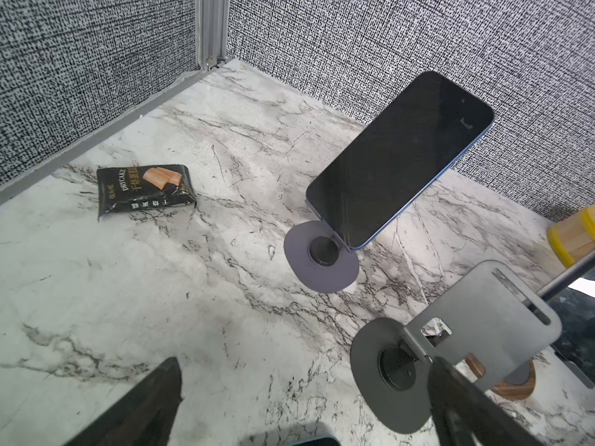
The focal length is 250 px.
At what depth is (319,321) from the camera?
0.724 ft

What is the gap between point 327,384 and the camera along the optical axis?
193 millimetres

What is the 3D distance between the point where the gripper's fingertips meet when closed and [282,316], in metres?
0.122

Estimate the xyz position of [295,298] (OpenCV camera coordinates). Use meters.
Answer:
(-0.002, 0.065, 0.226)

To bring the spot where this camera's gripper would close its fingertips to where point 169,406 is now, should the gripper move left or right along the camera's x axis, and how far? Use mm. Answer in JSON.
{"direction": "left", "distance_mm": 46}

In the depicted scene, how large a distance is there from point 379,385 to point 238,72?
465 mm

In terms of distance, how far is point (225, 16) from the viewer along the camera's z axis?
469 mm

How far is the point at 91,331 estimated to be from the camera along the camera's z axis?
169 mm

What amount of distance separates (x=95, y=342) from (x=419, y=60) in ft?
1.797

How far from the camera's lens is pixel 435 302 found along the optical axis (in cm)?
17.0

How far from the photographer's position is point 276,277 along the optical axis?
23.2 cm

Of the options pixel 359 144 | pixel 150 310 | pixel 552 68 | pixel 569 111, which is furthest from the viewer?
pixel 569 111

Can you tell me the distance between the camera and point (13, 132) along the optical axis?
0.253m

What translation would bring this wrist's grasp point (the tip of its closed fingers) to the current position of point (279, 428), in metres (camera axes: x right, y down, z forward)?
(-0.014, 0.079, 0.074)

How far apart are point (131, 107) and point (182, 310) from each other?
1.092 ft

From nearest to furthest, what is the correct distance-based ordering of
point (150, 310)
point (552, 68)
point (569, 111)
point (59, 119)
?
point (150, 310), point (59, 119), point (552, 68), point (569, 111)

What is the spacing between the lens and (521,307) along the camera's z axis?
0.153 meters

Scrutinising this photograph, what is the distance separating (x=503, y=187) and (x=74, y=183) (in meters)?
0.688

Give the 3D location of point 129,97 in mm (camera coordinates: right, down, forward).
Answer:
(-244, -171, 370)

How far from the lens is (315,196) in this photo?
215 mm

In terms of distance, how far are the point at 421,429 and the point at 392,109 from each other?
0.799ft

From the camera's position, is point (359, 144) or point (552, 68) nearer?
point (359, 144)

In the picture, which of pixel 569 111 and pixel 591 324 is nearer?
pixel 591 324

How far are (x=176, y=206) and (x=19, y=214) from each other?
0.364 feet

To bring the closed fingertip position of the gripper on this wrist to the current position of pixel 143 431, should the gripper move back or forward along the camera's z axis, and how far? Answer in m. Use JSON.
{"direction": "back", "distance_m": 0.021}

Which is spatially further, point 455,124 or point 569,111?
point 569,111

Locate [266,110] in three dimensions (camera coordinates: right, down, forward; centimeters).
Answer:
(-4.7, -16.2, 39.1)
